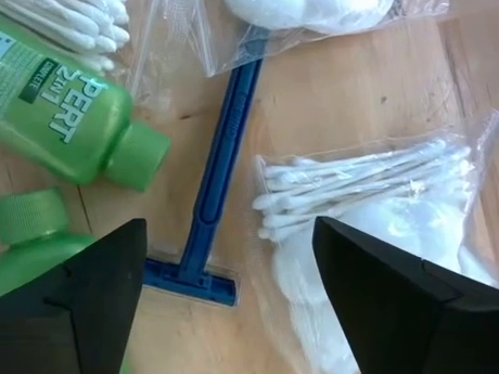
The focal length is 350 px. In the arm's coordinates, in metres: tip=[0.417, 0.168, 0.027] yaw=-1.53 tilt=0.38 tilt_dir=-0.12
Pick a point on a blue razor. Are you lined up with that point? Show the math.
Blue razor: at (212, 201)
Spot straight below the gripper: (225, 226)
Offset right in the image ≈ -0.007 m
Offset up in the image ≈ 0.011 m
Image right, in the arm's axes = (cos(yaw), sin(yaw)) = (cos(-1.53), sin(-1.53)) = (0.041, -0.999)
Image up, in the arm's axes = (-sin(yaw), cos(yaw)) = (0.999, 0.041)
Move = offset right · image right + offset up · image up = -0.007 · (0.041, -0.999) + 0.011 · (0.999, 0.041) = (0.011, 0.007) m
Goal = tip + move = (0.417, 0.168) + (0.011, 0.007) = (0.428, 0.175) m
Length of the move = √(0.011² + 0.007²) = 0.013 m
Lined up (within 0.02 m)? 0.013 < 0.02, so yes
